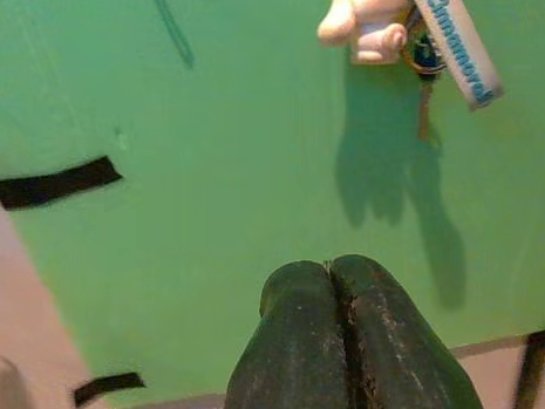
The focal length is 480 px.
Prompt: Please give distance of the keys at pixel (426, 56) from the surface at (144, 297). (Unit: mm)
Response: 196 millimetres.

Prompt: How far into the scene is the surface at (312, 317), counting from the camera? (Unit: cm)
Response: 6.9 centimetres.

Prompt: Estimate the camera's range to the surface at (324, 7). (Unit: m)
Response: 0.196 metres.

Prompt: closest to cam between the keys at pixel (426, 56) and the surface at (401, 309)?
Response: The surface at (401, 309).

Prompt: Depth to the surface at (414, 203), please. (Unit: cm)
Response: 24.8 centimetres.

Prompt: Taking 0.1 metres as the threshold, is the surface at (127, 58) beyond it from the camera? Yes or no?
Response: Yes.

